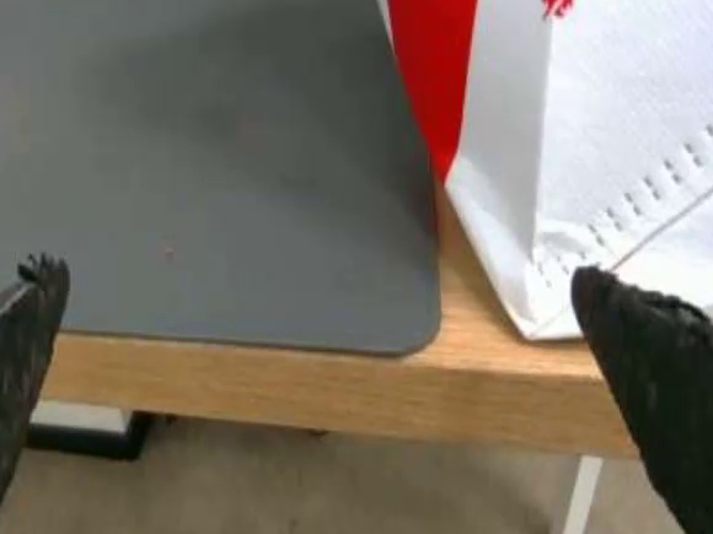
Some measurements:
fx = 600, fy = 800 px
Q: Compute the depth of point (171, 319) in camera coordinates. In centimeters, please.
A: That's 22 centimeters.
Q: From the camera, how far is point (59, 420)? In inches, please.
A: That's 46 inches.
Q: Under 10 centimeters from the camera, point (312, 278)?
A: Nope
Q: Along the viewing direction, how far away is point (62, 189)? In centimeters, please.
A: Point (62, 189) sits about 28 centimeters away.
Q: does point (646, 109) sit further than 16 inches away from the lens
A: Nope
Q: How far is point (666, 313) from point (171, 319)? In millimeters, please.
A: That's roughly 162 millimeters.
